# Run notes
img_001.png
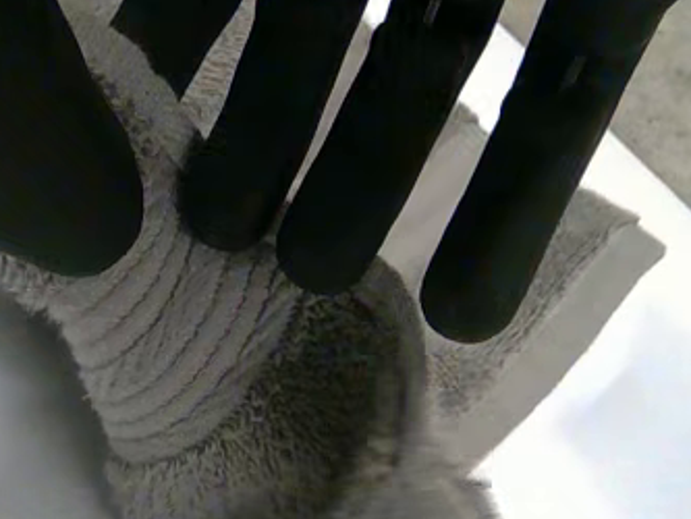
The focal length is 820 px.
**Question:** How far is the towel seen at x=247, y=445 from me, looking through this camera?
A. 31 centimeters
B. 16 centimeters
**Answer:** B.

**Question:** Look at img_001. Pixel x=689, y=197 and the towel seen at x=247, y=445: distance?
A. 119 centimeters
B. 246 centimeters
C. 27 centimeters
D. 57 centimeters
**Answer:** D.

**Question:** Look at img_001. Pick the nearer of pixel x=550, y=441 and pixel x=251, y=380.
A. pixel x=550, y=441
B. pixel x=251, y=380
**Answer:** B.

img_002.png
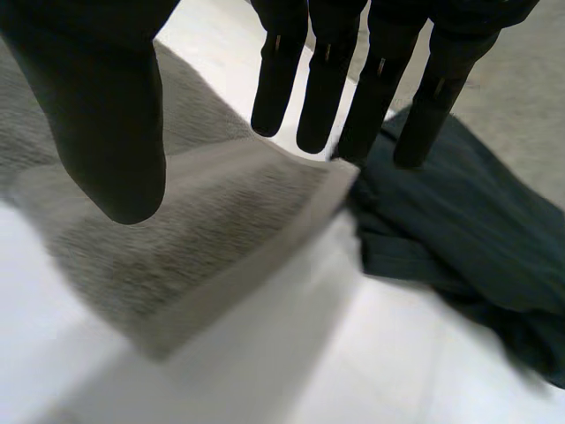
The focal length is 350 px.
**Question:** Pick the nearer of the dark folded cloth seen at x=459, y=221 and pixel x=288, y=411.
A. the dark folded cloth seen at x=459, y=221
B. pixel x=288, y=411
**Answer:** B.

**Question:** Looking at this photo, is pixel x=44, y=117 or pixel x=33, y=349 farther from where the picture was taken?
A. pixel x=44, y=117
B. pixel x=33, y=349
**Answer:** A.

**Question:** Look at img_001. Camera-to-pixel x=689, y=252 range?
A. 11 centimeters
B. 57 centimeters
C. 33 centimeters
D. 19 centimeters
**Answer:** B.

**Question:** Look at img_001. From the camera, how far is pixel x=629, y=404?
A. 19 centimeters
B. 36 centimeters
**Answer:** B.

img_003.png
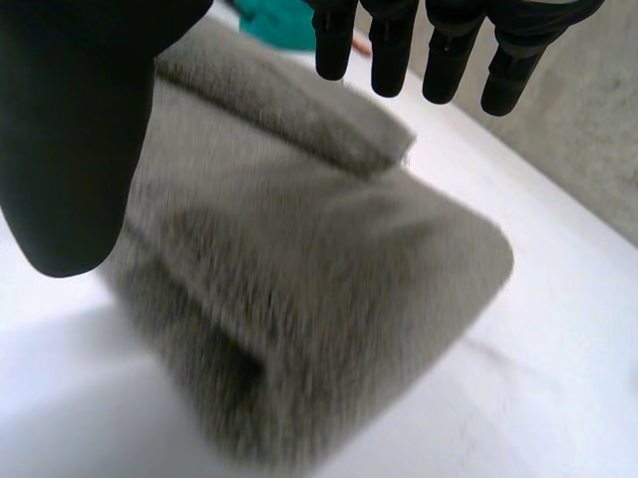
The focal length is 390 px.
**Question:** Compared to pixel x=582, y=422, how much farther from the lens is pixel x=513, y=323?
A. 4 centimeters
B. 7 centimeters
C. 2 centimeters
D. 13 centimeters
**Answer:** A.

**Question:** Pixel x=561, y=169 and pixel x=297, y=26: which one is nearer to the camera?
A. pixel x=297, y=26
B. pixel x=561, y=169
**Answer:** A.

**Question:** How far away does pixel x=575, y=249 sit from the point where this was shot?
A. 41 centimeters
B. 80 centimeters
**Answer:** A.

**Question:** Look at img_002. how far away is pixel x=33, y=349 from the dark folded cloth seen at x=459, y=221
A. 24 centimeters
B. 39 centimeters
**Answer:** A.

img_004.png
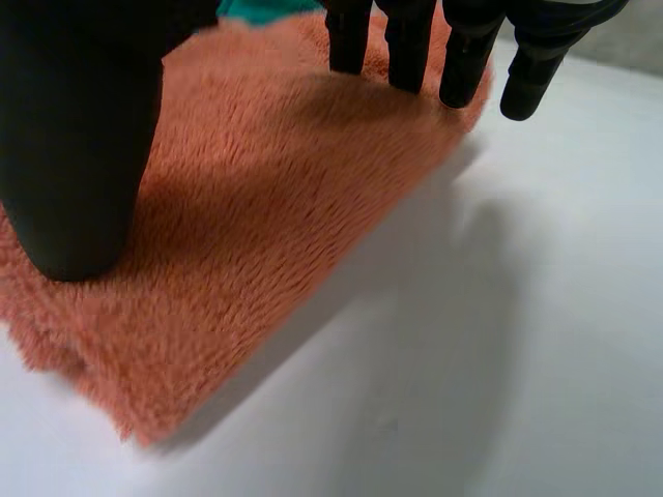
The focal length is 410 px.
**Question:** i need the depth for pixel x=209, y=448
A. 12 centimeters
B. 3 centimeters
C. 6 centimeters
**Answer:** A.

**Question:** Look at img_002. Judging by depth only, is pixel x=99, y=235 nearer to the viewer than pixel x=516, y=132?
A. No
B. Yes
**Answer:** B.

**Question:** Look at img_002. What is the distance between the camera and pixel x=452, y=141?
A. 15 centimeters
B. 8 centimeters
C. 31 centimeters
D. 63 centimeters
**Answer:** C.

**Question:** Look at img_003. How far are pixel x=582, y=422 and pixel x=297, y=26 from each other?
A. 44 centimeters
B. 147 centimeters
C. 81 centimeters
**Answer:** A.

